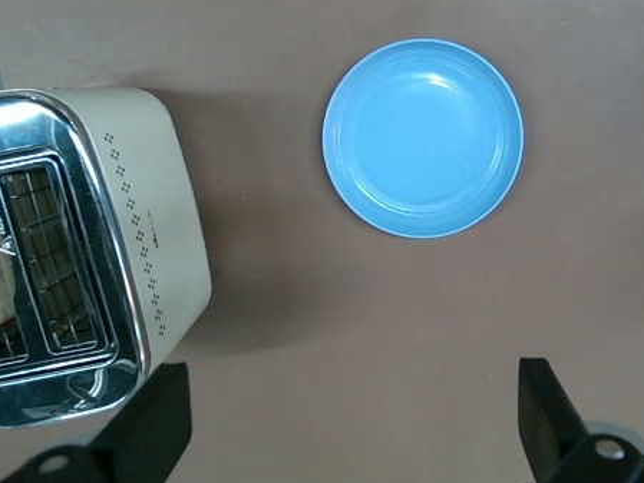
### On a centred gripper, which side is a bumper pad against the toaster least needed, left or right?
A. left
B. right
B. right

### Poking the toaster so it moves toward the image's vertical centre line: right or left side?
A. right
B. left
B. left

### Sliding the blue plate at (422, 134) straight sideways out of the frame, which way is the longer trip, left or right?
A. right
B. left
B. left

